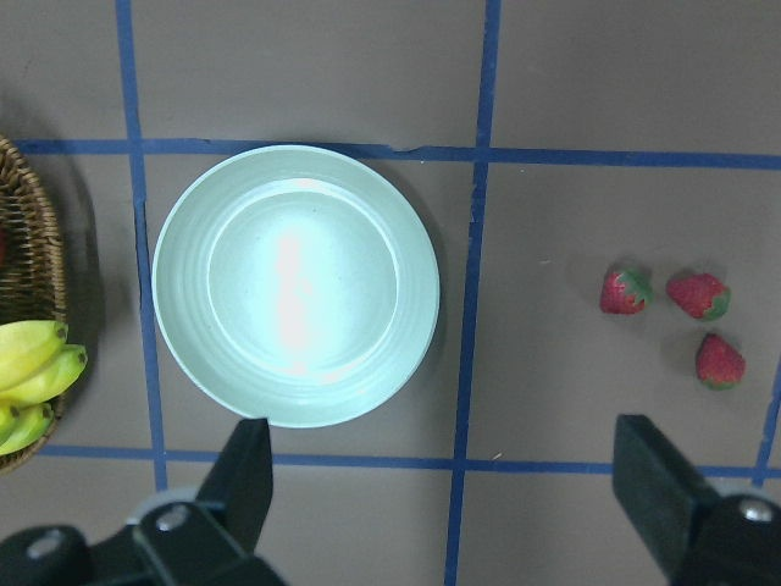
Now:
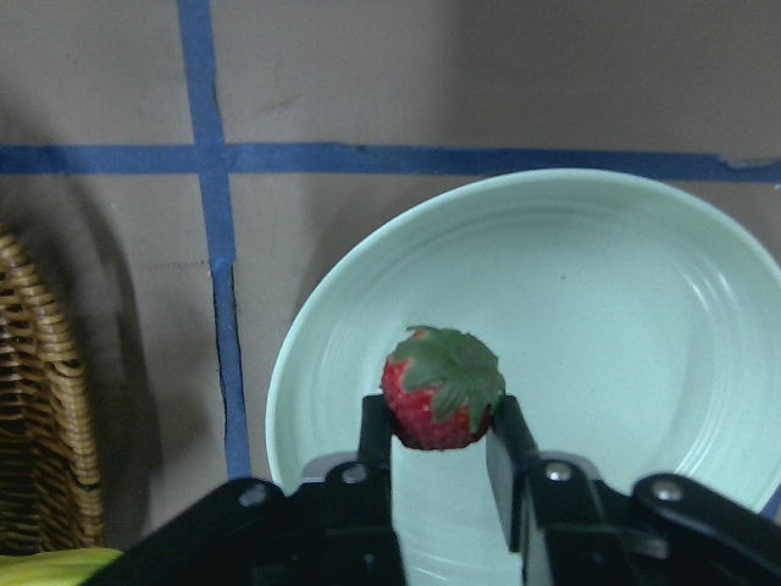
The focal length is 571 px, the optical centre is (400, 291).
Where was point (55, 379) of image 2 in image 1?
[48, 246]
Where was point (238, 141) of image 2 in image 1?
[148, 137]
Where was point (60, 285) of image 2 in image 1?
[58, 211]
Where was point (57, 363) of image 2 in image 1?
[50, 237]
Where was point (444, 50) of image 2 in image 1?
[245, 93]
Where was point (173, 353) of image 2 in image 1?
[114, 253]
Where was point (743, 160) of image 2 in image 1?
[404, 147]
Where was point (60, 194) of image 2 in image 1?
[61, 164]
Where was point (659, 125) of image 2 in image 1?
[356, 129]
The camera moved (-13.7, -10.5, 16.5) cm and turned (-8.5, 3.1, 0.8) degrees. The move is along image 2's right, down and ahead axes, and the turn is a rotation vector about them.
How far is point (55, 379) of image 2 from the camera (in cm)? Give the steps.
Same point in image 1: (48, 246)
Lens distortion: small
With the camera's turn undone = (48, 246) rotated by (8.5, -3.1, -0.8) degrees = (-6, 161)
Shift in y = 161 − 379 = -218 px
Pixels from centre = 161 − 291 = -130 px
Depth = (focal length × move down − pixels from centre × move ahead) / shift = (571 × (-10.5) − (-130) × 16.5) / (-218) = (-5995.5 − (-2145)) / (-218) = -3850.5 / (-218) = 17.7 cm
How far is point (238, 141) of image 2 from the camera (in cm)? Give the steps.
Same point in image 1: (148, 137)
Lens distortion: small
With the camera's turn undone = (148, 137) rotated by (8.5, -3.1, -0.8) degrees = (92, 40)
Shift in x = 92 − 238 = -146 px
Pixels from centre = 92 − 400 = -308 px
Depth = (focal length × move right − pixels from centre × move ahead) / shift = (571 × (-13.7) − (-308) × 16.5) / (-146) = (-7822.7 − (-5082)) / (-146) = -2740.7 / (-146) = 18.8 cm
